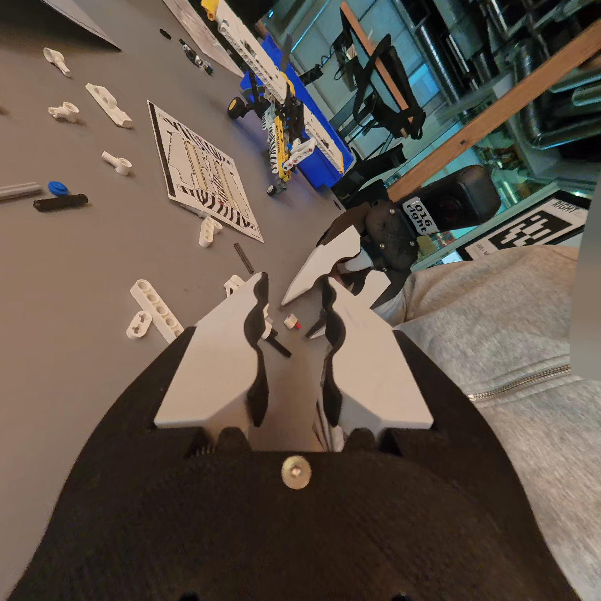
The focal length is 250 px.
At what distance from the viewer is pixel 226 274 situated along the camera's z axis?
0.205 m

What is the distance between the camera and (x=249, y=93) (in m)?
0.509

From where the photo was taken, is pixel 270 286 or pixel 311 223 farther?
pixel 311 223

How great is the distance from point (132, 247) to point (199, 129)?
23.7cm

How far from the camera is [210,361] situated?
3.12 inches

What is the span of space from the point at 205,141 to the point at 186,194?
135 millimetres

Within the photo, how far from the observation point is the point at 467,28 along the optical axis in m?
3.640

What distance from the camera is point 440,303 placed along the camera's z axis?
0.356m

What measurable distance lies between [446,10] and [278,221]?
5677mm

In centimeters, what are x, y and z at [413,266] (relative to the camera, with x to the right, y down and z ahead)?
(184.4, -55.3, 410.9)

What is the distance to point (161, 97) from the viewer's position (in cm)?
27.5

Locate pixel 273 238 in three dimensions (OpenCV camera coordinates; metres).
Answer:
(-0.033, -0.075, 0.303)

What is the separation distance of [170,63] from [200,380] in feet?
1.519

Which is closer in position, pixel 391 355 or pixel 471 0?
pixel 391 355

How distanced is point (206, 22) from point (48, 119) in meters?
1.260

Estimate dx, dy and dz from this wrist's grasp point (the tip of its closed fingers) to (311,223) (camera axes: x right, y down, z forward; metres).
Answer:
(0.019, -0.123, 0.295)

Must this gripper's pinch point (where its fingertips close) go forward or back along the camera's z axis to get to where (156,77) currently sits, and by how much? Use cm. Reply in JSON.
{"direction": "forward", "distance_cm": 13.7}

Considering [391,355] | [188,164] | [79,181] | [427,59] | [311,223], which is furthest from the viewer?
[427,59]

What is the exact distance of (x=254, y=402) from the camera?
7.2cm

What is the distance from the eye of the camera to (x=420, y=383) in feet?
0.240

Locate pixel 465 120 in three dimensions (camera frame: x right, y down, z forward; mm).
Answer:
(2927, -3182, 4462)

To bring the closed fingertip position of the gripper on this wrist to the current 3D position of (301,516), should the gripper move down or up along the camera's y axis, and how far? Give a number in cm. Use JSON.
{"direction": "down", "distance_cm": 5.3}

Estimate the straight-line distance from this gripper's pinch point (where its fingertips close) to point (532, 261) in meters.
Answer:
0.318

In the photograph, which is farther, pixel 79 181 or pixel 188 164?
pixel 188 164

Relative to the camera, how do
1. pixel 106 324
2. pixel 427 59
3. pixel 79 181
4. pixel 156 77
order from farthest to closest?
pixel 427 59
pixel 156 77
pixel 79 181
pixel 106 324

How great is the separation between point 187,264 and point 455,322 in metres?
0.294

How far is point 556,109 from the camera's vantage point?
279.0 centimetres
